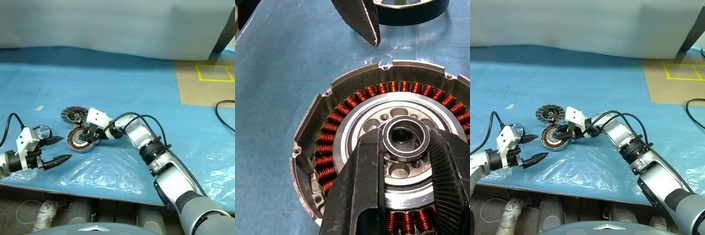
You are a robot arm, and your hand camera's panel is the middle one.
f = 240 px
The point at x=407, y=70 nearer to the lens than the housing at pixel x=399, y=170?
no
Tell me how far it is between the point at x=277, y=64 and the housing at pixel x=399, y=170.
144mm
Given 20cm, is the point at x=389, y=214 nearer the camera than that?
yes
